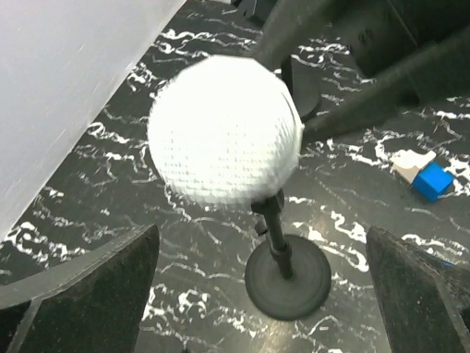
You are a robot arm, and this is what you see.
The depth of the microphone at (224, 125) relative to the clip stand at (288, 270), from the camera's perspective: closer.
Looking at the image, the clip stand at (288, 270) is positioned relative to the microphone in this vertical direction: down.
